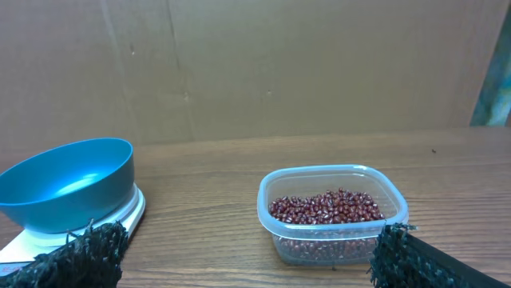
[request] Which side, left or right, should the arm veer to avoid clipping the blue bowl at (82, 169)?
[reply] Right
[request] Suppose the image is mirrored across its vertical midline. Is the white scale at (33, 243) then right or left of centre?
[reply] Right
